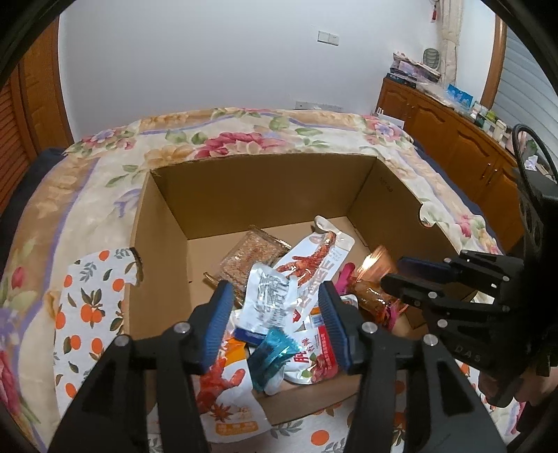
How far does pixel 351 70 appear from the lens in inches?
50.48

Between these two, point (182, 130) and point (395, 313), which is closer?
point (395, 313)

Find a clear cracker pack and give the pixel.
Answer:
[251, 254]

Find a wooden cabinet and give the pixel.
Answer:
[453,146]

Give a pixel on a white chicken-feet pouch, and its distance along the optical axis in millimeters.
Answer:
[314,265], 273 millimeters

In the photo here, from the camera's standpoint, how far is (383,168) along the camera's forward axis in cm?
27.2

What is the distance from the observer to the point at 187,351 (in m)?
0.067

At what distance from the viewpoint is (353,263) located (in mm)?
303

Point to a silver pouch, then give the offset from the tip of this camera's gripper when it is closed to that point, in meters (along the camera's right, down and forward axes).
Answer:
(269, 300), offset (-0.008, 0.038, 0.089)

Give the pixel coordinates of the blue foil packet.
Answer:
(270, 357)

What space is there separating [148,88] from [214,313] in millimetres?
1617

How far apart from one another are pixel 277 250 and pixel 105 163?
0.540m

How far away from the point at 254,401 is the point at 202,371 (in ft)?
0.210

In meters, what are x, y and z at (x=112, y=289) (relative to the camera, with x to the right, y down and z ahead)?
(-0.228, 0.080, 0.225)

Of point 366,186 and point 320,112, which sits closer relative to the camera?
point 366,186

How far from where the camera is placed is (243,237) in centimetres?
29.1

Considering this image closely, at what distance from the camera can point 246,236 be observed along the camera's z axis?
289mm

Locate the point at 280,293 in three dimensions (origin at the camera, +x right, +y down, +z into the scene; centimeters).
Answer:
(0.4, 6.8, 22.9)

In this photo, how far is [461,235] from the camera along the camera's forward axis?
1.333 ft

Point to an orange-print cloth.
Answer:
(87,307)

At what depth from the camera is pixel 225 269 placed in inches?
9.99

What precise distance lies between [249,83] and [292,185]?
1.401 meters

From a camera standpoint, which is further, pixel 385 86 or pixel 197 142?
pixel 385 86
